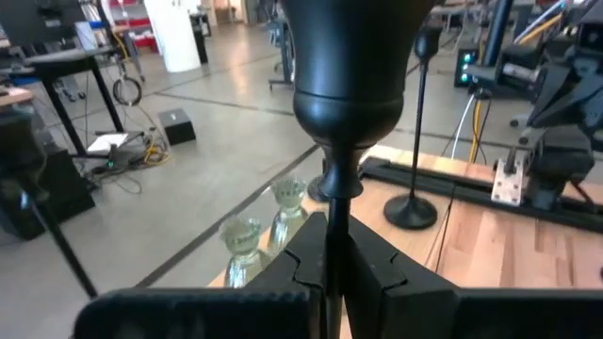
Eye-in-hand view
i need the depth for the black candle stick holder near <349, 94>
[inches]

2.8

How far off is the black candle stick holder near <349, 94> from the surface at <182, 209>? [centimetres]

227.2

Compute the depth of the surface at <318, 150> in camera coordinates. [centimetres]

275.5

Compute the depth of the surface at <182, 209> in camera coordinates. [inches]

84.7

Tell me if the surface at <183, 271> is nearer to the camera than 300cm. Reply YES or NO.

YES.

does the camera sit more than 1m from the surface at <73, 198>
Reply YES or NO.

YES.

